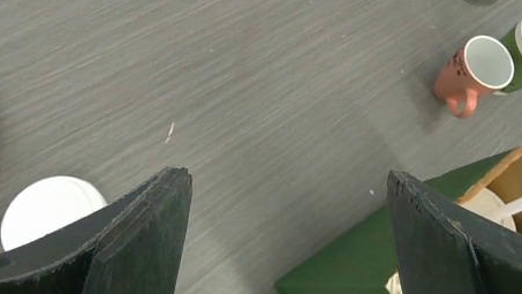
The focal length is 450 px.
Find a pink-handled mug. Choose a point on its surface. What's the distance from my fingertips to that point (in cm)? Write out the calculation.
Where the fingertips would meet: pixel (286, 175), depth ≈ 14.9 cm
Pink-handled mug: pixel (478, 70), depth ≈ 54.8 cm
Forward = object depth − fingertip depth = 54.8 − 14.9 = 39.9 cm
Right of the fingertips ≈ 22.4 cm
Down from the fingertips ≈ -7.8 cm
Distance = √(forward² + right² + down²) = √(39.9² + 22.4² + (-7.8)²) = 46.4 cm
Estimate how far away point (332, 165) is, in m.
0.532
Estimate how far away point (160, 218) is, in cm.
11.5
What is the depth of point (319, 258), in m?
0.447
